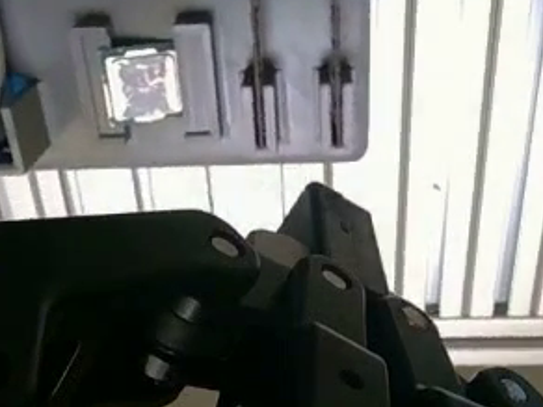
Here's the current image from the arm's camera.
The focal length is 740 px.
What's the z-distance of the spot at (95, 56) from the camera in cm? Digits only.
34.9
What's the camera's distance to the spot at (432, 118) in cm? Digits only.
36.8
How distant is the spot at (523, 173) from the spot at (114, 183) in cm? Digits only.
21.5
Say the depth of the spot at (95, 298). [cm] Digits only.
9.3
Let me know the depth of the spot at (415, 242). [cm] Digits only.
40.1
